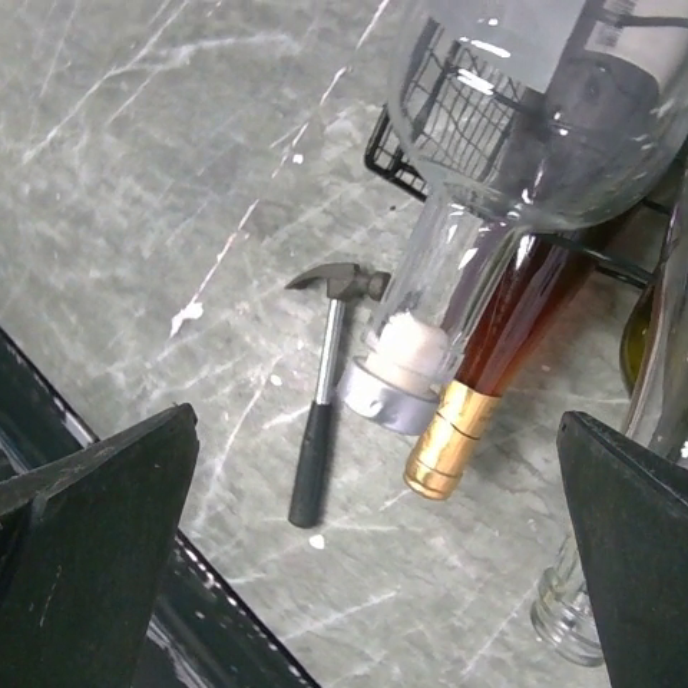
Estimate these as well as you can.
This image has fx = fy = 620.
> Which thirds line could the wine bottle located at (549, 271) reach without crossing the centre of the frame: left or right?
right
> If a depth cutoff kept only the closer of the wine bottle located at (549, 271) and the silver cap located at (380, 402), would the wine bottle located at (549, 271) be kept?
no
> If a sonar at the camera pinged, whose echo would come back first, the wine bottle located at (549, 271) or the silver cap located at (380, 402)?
the silver cap
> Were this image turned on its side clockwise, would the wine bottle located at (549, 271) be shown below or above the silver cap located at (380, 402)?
below
